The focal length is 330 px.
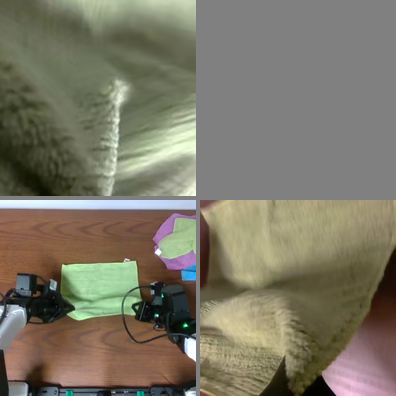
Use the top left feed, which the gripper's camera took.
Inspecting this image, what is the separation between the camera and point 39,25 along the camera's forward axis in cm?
15.0

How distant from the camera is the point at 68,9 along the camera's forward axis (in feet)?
0.55

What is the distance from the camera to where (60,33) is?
161 millimetres

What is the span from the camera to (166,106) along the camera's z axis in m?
0.20

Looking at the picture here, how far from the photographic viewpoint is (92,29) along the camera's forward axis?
0.18 m

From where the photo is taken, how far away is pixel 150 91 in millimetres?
198
